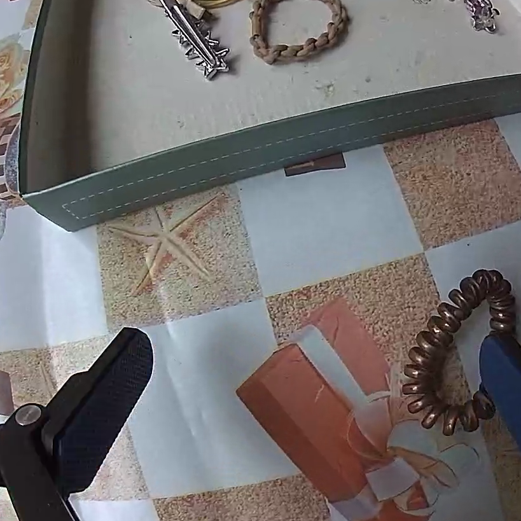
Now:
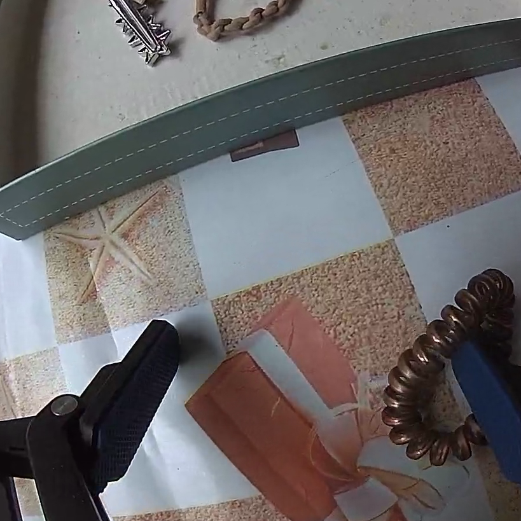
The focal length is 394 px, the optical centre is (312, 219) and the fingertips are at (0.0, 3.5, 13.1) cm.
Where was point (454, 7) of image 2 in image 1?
[479, 52]
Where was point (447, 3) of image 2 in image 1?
[474, 48]
